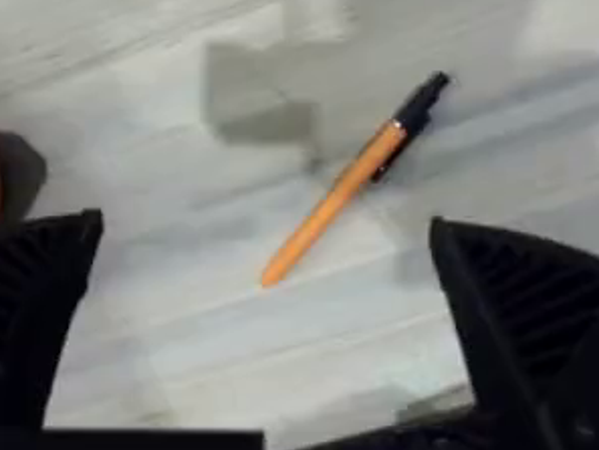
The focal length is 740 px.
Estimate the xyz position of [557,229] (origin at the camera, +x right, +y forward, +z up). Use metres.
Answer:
(0.134, 0.395, -0.001)

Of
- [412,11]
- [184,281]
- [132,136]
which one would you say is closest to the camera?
[412,11]

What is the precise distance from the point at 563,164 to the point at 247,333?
193mm

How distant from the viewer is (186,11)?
1.191ft

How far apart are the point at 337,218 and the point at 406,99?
0.239ft

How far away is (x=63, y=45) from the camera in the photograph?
1.218ft

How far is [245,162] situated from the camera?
389mm

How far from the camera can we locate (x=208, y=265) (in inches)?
16.16

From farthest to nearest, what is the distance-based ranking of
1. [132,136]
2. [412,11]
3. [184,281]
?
1. [184,281]
2. [132,136]
3. [412,11]

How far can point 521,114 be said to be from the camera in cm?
37.5

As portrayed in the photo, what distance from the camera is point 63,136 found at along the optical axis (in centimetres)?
38.8

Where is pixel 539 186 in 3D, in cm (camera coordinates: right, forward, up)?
(12.3, 38.8, 2.0)

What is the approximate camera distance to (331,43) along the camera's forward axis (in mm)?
366

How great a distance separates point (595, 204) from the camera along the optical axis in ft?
1.280

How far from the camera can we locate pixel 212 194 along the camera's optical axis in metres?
0.396

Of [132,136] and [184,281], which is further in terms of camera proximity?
[184,281]

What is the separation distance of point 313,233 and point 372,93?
0.260 feet

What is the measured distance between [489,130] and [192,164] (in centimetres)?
15.4

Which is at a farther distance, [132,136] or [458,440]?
[458,440]

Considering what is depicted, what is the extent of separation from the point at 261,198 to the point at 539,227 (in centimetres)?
14.6

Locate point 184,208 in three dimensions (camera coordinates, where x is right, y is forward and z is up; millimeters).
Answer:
(-63, 399, 9)

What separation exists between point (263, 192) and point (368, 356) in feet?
0.365

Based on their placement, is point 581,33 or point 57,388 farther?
point 57,388
